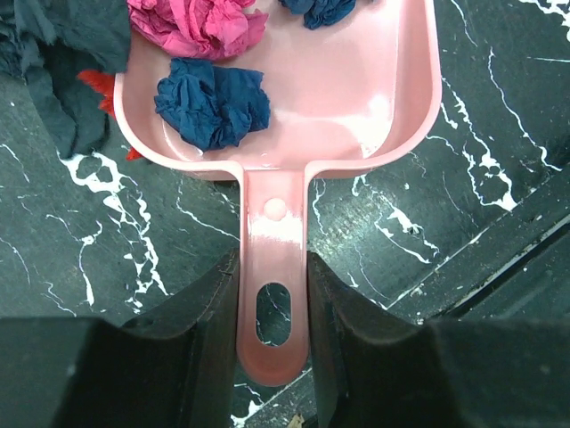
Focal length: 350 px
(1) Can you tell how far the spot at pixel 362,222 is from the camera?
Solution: About 0.214 meters.
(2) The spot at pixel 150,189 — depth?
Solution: About 0.207 meters.
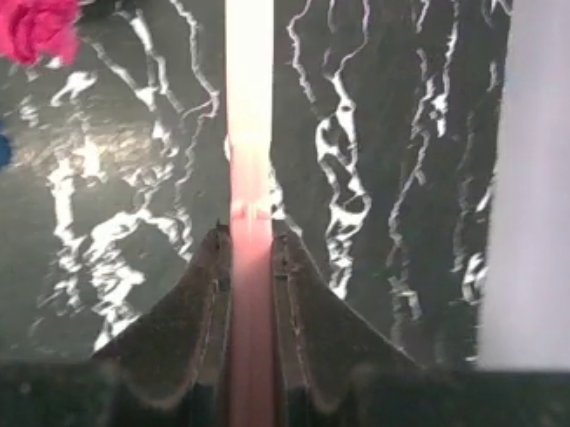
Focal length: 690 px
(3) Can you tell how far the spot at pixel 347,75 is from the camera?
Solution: About 0.380 meters.
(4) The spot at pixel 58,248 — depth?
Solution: About 0.342 meters.
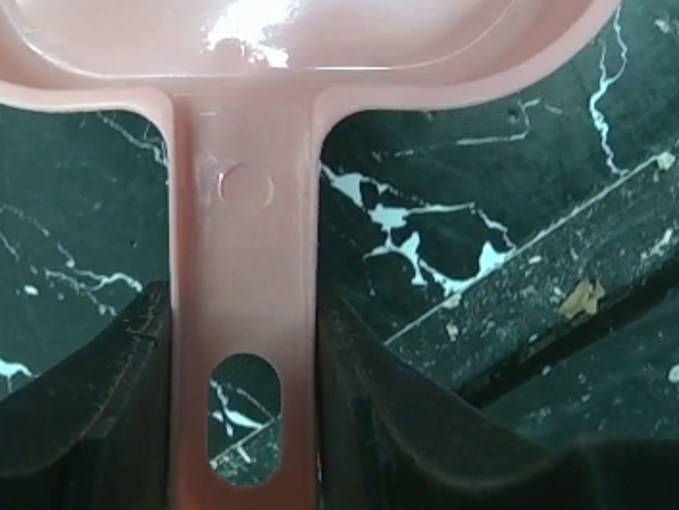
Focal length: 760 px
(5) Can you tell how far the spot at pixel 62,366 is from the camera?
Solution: About 0.095 meters.
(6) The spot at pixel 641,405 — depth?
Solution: About 0.228 meters.
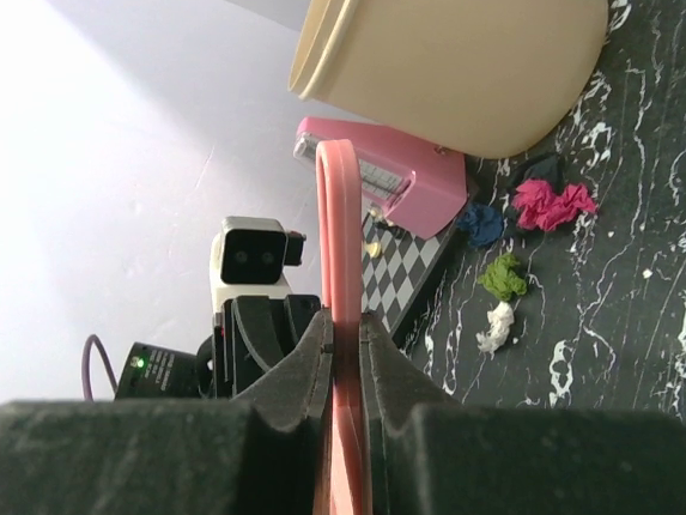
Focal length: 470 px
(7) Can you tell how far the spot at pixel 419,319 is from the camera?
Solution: About 0.609 meters.
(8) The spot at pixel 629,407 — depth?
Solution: About 0.299 meters.
